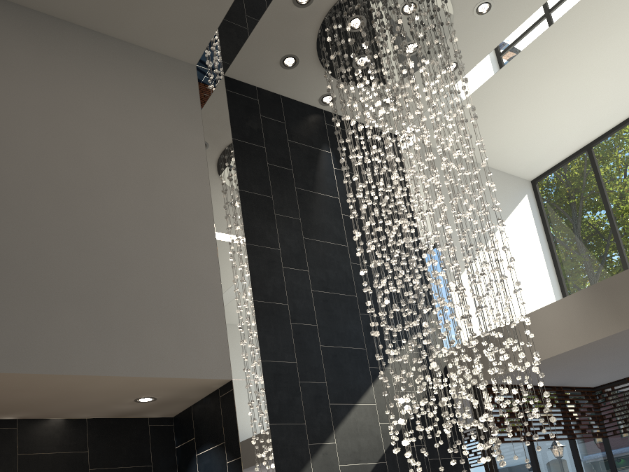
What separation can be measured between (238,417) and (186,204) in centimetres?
192

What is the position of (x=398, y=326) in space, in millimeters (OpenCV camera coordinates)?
(695, 742, 4967)

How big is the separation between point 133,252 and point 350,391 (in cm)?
228

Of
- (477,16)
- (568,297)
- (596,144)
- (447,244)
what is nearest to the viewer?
(447,244)

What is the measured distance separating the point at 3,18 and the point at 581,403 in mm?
7185

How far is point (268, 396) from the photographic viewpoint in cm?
493

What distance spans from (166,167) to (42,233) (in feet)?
4.35

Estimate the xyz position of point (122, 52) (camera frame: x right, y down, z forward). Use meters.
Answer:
(-1.70, -1.58, 5.81)

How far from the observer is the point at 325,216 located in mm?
6351

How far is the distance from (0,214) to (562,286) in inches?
273

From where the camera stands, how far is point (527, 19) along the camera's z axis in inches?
254

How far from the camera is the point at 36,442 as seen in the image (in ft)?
16.1

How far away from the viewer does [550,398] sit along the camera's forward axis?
23.5ft

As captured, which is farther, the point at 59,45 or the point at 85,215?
the point at 59,45

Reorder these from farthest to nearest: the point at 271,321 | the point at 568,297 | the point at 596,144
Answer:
the point at 596,144 → the point at 568,297 → the point at 271,321

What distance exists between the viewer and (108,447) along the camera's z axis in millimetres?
5211

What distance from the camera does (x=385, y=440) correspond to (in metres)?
5.42

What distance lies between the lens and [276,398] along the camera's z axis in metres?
4.96

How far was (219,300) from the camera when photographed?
5116 mm

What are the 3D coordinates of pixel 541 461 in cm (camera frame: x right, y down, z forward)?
(260, 253, 654)

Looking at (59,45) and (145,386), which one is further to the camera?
(59,45)

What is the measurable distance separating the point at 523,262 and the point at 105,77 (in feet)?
18.0

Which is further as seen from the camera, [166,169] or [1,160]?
[166,169]
